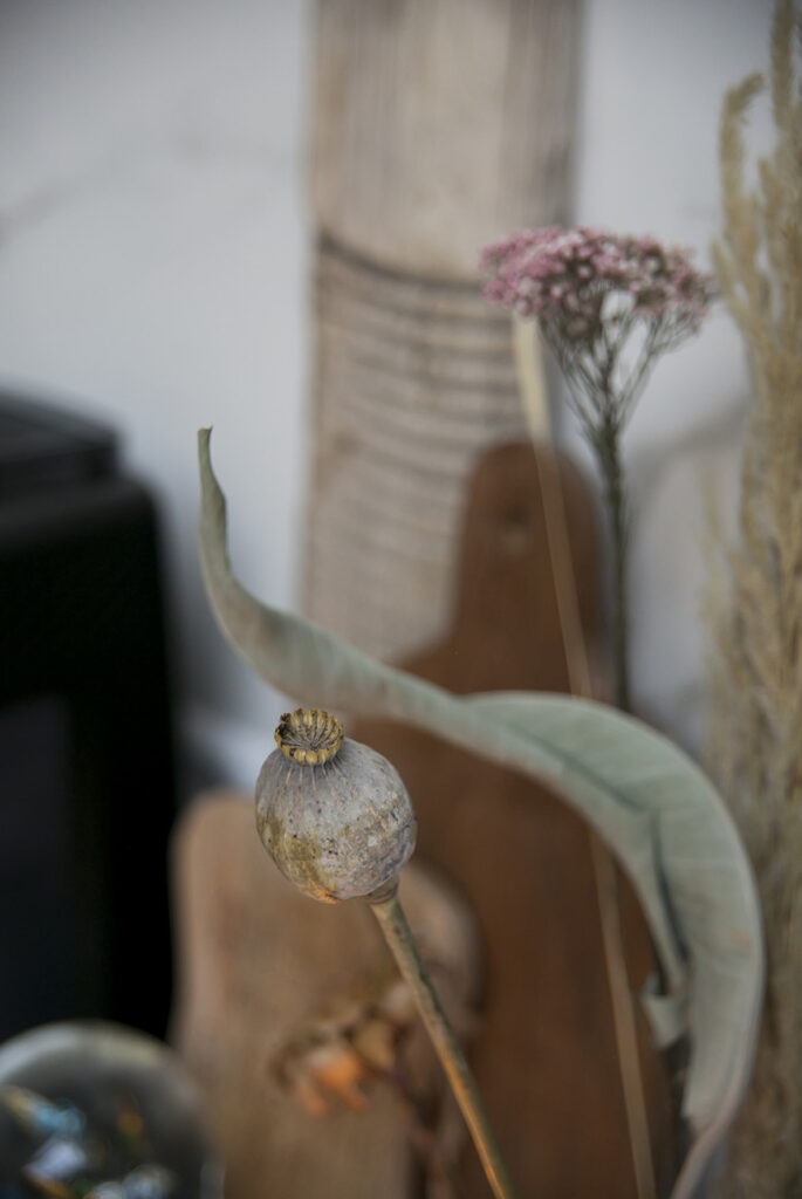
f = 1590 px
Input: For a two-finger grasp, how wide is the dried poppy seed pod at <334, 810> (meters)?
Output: 0.035 meters
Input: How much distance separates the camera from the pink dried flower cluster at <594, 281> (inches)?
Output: 18.8 inches
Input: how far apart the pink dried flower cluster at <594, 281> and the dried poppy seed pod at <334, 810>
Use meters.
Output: 0.197 meters
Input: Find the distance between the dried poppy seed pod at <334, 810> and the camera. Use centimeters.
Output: 36.5 centimeters
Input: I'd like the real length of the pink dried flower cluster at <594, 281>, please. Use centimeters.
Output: 7.0 centimeters
